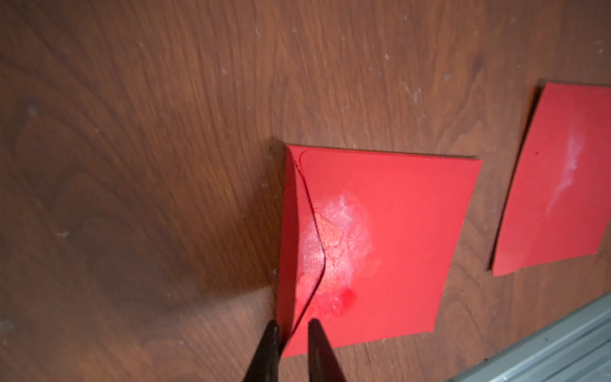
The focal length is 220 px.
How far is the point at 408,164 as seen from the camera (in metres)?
0.116

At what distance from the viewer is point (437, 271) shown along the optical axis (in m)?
0.139

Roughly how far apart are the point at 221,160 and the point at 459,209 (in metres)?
0.132

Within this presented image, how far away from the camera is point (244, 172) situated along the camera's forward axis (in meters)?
0.098

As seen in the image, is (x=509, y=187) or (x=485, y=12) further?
(x=509, y=187)

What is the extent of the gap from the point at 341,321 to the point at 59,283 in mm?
129

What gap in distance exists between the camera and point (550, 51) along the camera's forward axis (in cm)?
13.0

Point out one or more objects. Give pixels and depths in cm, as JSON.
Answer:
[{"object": "red envelope", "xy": [388, 243], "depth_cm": 12.1}]

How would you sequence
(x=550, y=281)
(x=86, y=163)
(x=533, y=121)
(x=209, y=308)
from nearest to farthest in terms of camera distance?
(x=86, y=163), (x=209, y=308), (x=533, y=121), (x=550, y=281)

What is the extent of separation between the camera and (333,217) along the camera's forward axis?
10.6 centimetres

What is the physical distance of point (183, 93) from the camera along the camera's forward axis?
8.5 centimetres

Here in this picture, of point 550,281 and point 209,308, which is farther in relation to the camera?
point 550,281

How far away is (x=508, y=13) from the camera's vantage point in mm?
118

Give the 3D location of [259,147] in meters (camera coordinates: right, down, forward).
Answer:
(-0.020, -0.017, 0.097)

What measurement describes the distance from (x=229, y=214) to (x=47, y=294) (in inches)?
3.11

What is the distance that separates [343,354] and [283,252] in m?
0.087

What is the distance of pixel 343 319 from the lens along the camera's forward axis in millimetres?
122

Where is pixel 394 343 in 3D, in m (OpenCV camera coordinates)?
(0.061, 0.098, 0.154)
